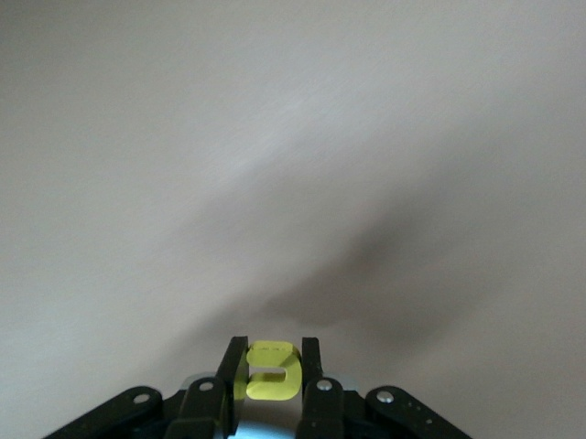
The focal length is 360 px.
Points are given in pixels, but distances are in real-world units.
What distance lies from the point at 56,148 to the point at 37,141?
0.012 metres

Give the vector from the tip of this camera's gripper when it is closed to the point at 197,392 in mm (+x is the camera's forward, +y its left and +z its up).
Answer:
(-51, 21, 8)

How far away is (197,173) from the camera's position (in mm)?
209

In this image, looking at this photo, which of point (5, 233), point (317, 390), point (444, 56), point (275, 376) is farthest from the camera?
point (5, 233)

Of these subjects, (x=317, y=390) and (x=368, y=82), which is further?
(x=368, y=82)

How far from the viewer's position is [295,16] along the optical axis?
0.195 metres

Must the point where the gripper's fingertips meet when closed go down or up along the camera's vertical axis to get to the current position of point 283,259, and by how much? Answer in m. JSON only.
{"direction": "up", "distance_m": 0.041}

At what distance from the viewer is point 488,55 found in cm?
19.4

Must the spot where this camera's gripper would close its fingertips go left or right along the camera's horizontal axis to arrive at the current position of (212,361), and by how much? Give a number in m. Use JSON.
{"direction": "left", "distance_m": 0.042}

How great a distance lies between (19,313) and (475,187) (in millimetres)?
292

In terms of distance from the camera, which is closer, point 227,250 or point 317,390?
point 317,390

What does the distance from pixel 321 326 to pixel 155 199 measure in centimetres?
12.7

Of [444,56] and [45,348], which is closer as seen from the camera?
[444,56]

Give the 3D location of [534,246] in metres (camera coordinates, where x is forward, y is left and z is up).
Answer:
(0.207, -0.140, -0.014)

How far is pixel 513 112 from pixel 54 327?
307mm

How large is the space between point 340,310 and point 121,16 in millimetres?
212

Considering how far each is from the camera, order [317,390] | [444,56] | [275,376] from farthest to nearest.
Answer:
[444,56] > [275,376] > [317,390]

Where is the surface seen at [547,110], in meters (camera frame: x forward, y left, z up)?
(0.197, -0.141, 0.063)

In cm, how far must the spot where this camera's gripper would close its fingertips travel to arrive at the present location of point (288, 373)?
1.5

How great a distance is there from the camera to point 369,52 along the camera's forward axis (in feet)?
0.644

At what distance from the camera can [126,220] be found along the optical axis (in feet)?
0.703

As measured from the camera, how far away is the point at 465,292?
212 millimetres

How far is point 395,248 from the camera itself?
21.0cm

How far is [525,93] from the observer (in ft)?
0.643

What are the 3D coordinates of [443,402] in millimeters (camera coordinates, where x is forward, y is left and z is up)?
(223, -93, -114)

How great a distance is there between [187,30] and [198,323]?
0.173 metres

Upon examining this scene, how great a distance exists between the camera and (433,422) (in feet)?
0.318
